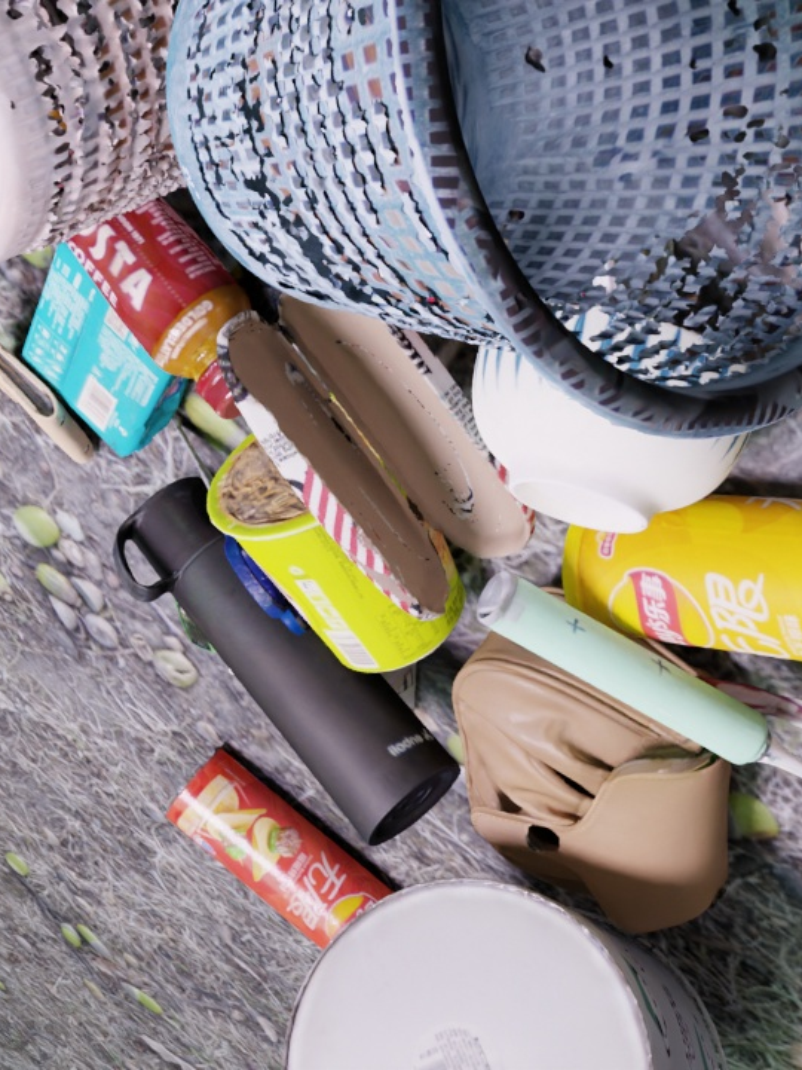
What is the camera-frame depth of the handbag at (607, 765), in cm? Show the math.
Edge pixels: (453, 711), (727, 865)
Physical size parallel to the image plane ≈ 16.7 cm
Size in pixels = √((727 - 453)² + (865 - 711)²) = 314 px
Focal length ≈ 1360 px
Depth = focal length · physical size / size in pixels = 1360 · 16.7 / 314 = 72.3 cm
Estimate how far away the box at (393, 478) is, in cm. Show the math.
Edge pixels: (229, 320), (447, 610)
Physical size parallel to the image plane ≈ 16.0 cm
Size in pixels = √((447 - 229)² + (610 - 320)²) = 363 px
Depth = focal length · physical size / size in pixels = 1360 · 16.0 / 363 = 59.9 cm
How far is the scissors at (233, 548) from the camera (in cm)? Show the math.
Edge pixels: (176, 426), (306, 634)
Physical size parallel to the image plane ≈ 14.2 cm
Size in pixels = √((306 - 176)² + (634 - 426)²) = 245 px
Depth = focal length · physical size / size in pixels = 1360 · 14.2 / 245 = 78.8 cm
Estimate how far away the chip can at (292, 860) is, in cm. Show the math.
Edge pixels: (190, 779), (355, 916)
Physical size parallel to the image plane ≈ 16.4 cm
Size in pixels = √((355 - 190)² + (916 - 779)²) = 214 px
Depth = focal length · physical size / size in pixels = 1360 · 16.4 / 214 = 104.2 cm
